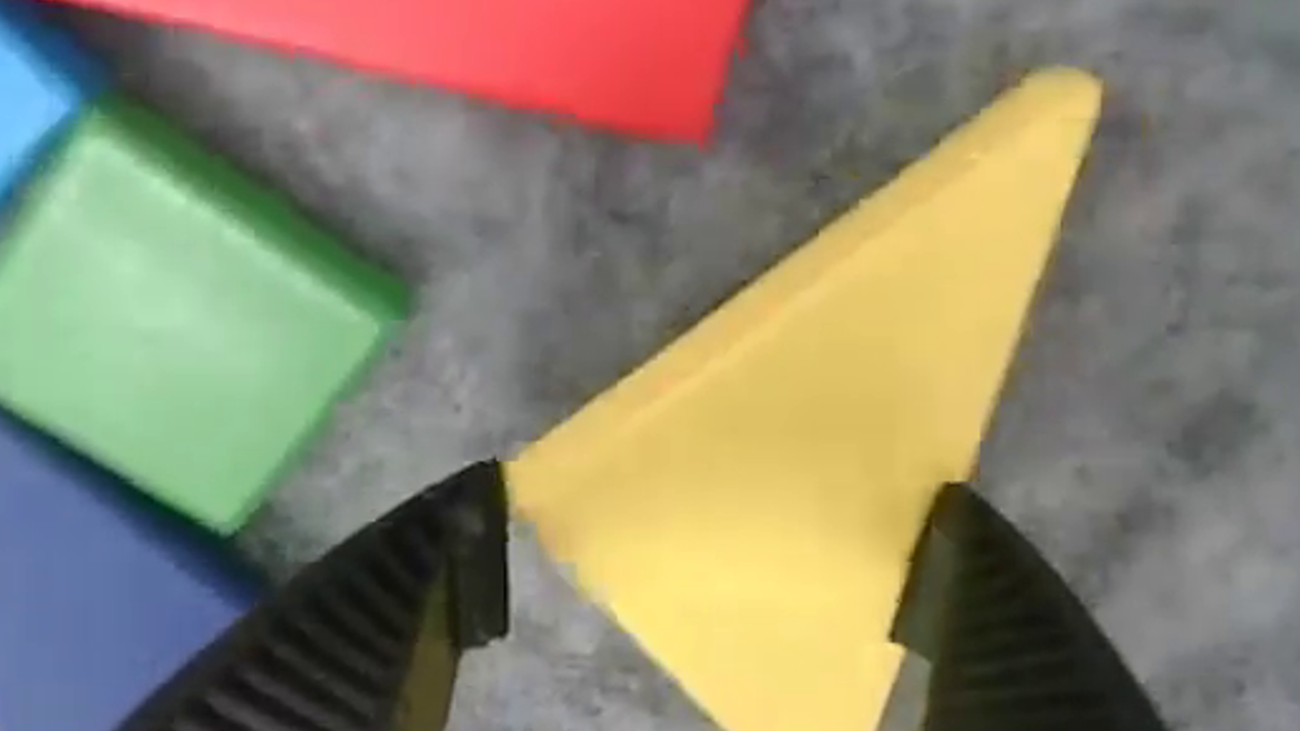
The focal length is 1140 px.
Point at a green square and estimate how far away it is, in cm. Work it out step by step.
Position in the image: (165, 318)
Edges: (17, 222), (323, 422)
Span in pixels = √((323 - 17)² + (422 - 222)²) = 366 px
True span ≈ 3.4 cm
Distance = focal length × true span / span in pixels = 1140 × 3.4 / 366 = 10.6 cm
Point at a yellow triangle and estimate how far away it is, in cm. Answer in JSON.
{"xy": [736, 497], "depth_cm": 11.3}
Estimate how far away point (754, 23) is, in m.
0.11
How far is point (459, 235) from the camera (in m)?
0.12
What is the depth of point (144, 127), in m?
0.11
